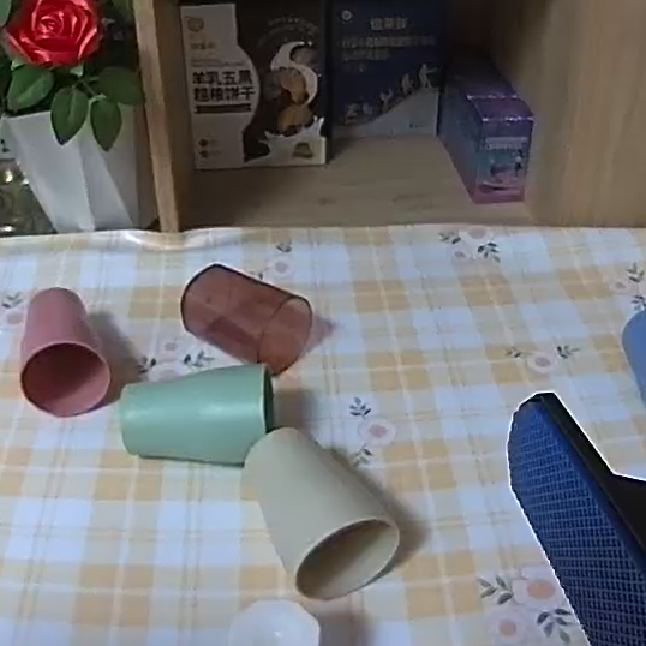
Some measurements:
Input: Panning a tight window horizontally from the beige cup seen at (x=339, y=525) toward the green cup seen at (x=205, y=417): is that a pan to the right or left?
Output: Left
Input: Suppose the picture is reflected across a vertical line. Would the beige cup seen at (x=339, y=525) then sit to the right or left of the green cup seen at (x=205, y=417)?
Output: Left
